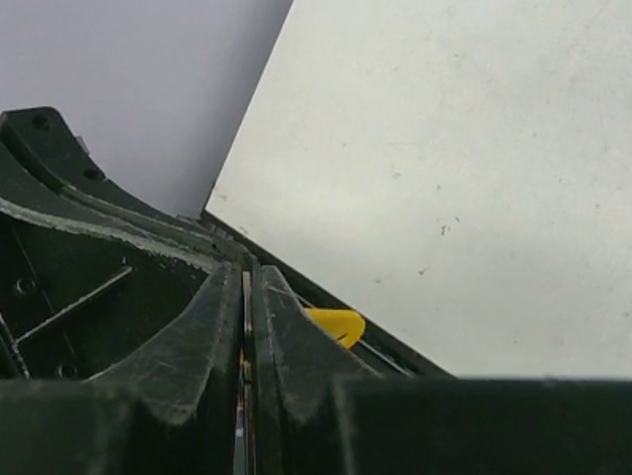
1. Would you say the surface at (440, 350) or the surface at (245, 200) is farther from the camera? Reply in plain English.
My answer is the surface at (245, 200).
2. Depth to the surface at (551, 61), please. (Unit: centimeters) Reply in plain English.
About 54.1 cm.
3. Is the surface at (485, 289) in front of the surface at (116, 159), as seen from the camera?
Yes.
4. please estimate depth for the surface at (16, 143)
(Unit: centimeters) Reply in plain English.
Looks like 20.6 cm.
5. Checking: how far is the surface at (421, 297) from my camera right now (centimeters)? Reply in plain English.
Roughly 58.0 cm from the viewpoint.
